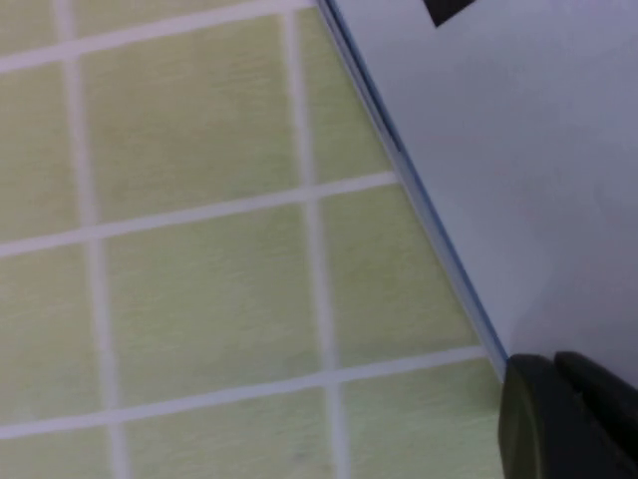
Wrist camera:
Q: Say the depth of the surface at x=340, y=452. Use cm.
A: 15.4 centimeters
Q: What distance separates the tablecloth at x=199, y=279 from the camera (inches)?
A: 6.2 inches
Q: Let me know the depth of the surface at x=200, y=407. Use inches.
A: 6.2 inches
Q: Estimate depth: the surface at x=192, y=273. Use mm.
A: 157 millimeters
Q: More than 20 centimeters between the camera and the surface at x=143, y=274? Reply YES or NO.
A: NO
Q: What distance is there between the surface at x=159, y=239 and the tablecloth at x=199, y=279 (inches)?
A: 0.6 inches
